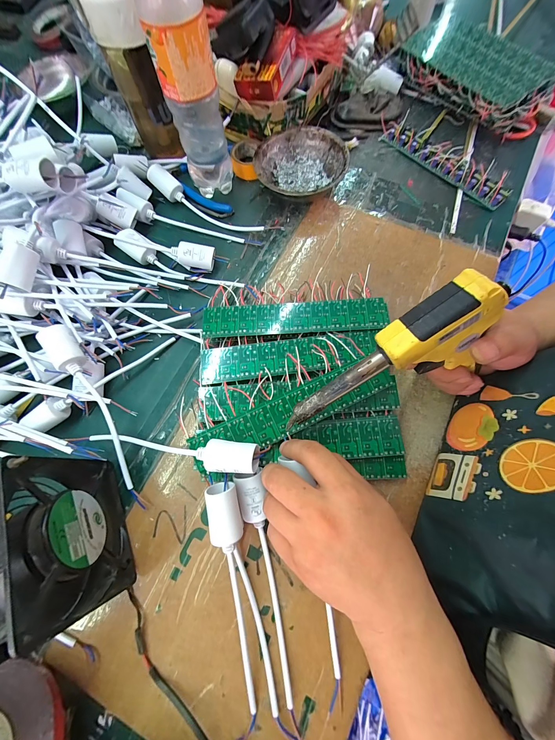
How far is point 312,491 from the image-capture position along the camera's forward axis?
7.71 inches

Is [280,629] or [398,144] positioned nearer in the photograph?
[280,629]

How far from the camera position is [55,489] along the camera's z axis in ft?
0.87

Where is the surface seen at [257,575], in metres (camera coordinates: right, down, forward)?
(-0.019, 0.196, 0.266)

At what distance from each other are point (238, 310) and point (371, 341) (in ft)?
0.50

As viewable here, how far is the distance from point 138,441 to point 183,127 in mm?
364

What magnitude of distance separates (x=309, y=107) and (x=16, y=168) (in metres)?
0.39

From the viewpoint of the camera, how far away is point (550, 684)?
17.1 cm

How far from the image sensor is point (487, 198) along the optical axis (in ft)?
1.29

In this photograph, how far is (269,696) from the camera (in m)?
0.24

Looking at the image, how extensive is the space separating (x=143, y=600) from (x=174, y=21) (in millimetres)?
537

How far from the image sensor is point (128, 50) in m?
0.31

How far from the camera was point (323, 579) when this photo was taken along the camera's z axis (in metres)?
0.18

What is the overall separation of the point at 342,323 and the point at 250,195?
257mm

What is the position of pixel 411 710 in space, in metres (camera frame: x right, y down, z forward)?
(0.079, 0.201, 0.165)

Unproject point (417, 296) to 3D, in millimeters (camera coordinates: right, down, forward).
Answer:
(178, -94, 355)

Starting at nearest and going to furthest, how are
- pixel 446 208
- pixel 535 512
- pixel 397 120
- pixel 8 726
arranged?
pixel 535 512
pixel 8 726
pixel 446 208
pixel 397 120

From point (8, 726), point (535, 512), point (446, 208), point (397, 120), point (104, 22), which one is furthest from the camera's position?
point (397, 120)

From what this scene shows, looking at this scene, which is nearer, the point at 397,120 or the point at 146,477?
the point at 146,477

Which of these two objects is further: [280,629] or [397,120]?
[397,120]

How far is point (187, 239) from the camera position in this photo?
40.3 cm

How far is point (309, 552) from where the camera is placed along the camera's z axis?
18.3 cm
